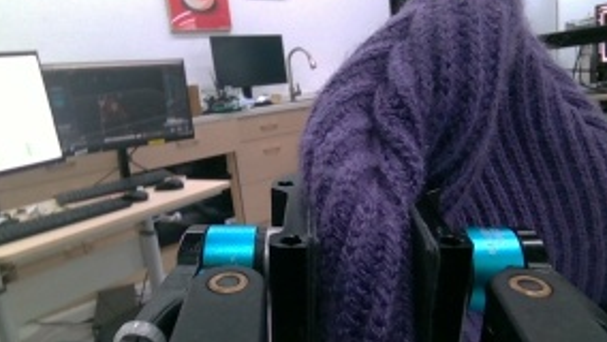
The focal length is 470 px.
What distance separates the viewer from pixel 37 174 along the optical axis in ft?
7.33

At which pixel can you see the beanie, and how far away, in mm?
(452, 148), 110 mm

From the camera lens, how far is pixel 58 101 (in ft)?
5.43

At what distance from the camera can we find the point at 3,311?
147.8 cm

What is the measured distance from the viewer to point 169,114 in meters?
1.90

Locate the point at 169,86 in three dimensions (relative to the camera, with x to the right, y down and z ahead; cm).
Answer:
(-54.1, -34.1, 189.6)

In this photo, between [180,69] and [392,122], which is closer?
[392,122]

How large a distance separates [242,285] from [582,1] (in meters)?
6.83

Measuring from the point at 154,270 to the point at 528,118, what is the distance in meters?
1.97

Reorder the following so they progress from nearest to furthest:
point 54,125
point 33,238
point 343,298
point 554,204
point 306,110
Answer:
point 343,298 < point 554,204 < point 33,238 < point 54,125 < point 306,110

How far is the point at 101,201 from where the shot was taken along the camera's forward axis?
152.3cm

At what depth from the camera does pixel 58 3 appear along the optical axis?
2.76m

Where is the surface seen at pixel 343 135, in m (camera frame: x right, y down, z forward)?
(0.008, -0.007, 0.100)

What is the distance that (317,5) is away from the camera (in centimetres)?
405.2

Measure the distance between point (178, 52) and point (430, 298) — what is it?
340.4cm

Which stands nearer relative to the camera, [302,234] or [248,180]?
[302,234]

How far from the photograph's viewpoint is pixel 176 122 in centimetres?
191.7

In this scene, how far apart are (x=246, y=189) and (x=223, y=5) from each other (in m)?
1.43
